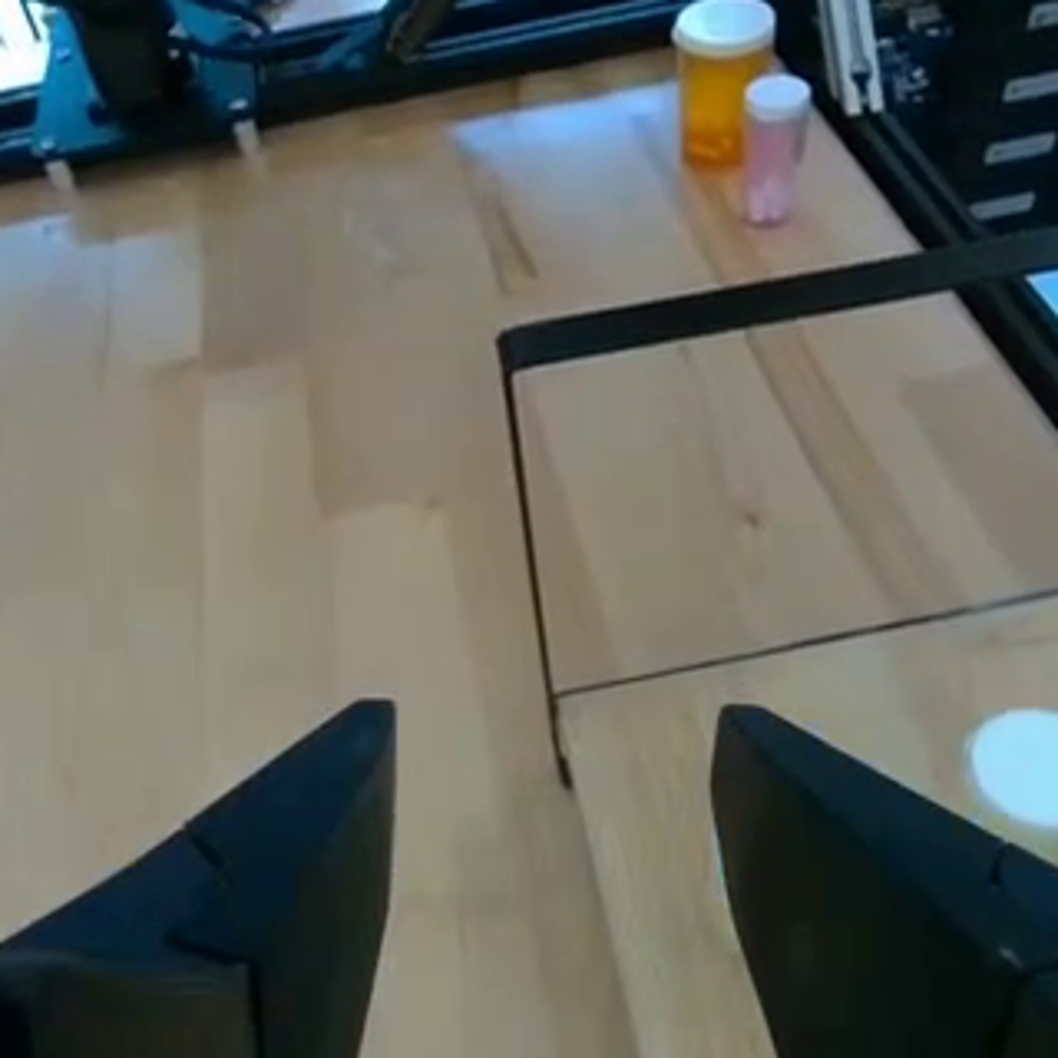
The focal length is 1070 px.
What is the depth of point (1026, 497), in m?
0.392
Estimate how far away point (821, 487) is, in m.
0.406
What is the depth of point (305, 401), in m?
0.471
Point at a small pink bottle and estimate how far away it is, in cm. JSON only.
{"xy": [778, 94], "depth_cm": 46.4}
